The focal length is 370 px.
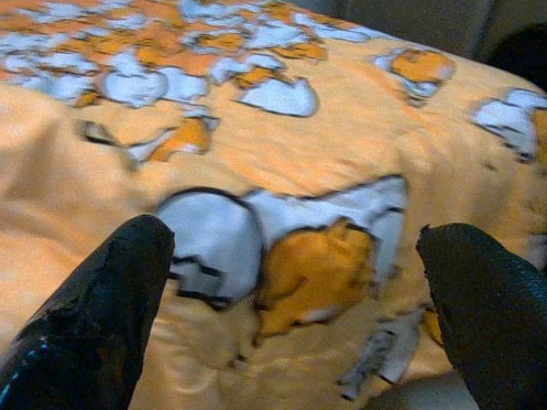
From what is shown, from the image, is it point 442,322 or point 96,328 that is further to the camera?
point 442,322

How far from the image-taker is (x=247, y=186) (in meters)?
0.320

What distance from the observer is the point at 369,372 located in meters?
0.524

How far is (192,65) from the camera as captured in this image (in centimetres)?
65.5

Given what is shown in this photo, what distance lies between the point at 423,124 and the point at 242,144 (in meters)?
0.249

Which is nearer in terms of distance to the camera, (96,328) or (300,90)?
(96,328)

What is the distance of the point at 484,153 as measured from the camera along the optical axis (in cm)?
48.8

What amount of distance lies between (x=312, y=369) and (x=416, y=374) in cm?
27.7

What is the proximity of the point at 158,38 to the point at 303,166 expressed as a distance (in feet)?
1.795

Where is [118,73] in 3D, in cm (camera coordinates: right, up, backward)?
(-25.5, 21.6, -61.0)

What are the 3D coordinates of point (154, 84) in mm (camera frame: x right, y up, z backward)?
(-188, 190, -585)

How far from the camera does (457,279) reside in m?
0.084

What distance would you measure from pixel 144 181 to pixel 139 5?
990 mm

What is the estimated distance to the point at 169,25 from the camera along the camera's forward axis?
856 mm

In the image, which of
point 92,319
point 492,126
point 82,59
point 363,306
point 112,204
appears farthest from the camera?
point 82,59

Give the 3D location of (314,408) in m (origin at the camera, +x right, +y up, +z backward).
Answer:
(0.051, -0.251, -0.458)

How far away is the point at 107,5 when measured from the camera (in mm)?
1036

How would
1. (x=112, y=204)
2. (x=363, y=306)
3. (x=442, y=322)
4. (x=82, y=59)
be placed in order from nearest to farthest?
(x=442, y=322) < (x=112, y=204) < (x=363, y=306) < (x=82, y=59)

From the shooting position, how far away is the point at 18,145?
27.9 centimetres

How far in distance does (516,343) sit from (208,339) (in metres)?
0.281

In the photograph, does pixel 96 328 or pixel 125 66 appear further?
pixel 125 66

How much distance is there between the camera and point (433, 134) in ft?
1.603

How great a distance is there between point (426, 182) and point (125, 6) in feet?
3.237
